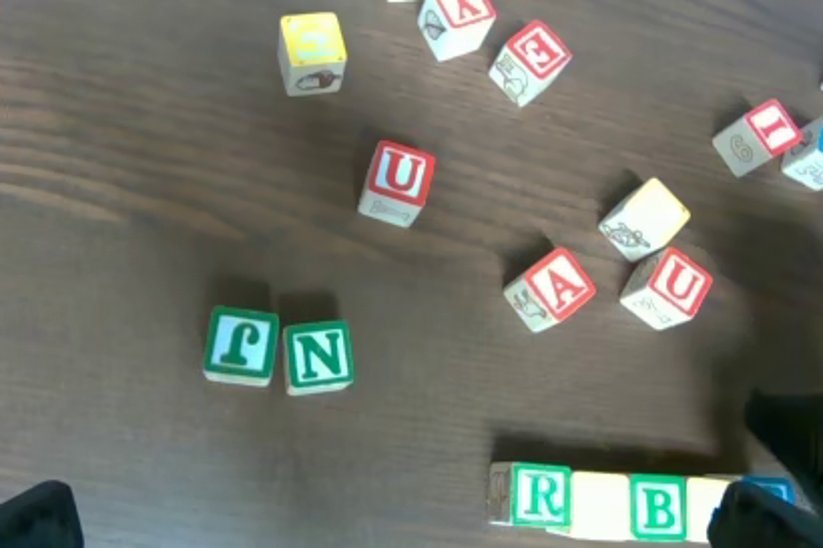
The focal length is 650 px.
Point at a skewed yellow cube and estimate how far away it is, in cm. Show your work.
Pixel: (312, 45)
Opposite edges: (309, 16), (315, 94)
Size in the image = √((315 − 309)² + (94 − 16)²) = 78 px
Actual size ≈ 4.0 cm
Depth = focal length × actual size / size in the image = 650 × 4.0 / 78 = 33.3 cm
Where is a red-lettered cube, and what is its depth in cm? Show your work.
Pixel: (663, 296)
Opposite edges: (637, 267), (696, 312)
Size in the image = √((696 − 637)² + (312 − 267)²) = 74 px
Actual size ≈ 3.8 cm
Depth = focal length × actual size / size in the image = 650 × 3.8 / 74 = 33.4 cm
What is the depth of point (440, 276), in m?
0.35
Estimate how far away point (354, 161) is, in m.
0.36
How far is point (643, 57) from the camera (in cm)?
42.1
